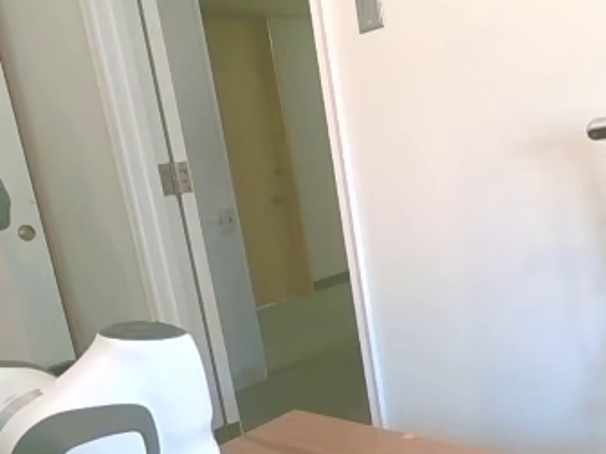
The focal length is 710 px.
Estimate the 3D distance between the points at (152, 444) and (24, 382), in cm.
11.8
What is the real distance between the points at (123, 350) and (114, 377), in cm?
2.2
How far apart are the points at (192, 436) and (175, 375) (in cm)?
5.7
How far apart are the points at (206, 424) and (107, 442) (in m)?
0.097
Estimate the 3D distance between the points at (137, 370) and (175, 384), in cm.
3.3
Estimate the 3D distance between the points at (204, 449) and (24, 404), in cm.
14.7
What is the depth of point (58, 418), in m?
0.515
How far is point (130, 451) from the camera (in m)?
0.544
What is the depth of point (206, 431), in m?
0.617
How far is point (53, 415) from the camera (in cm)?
51.6
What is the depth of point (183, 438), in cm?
59.4
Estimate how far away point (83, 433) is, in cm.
51.7
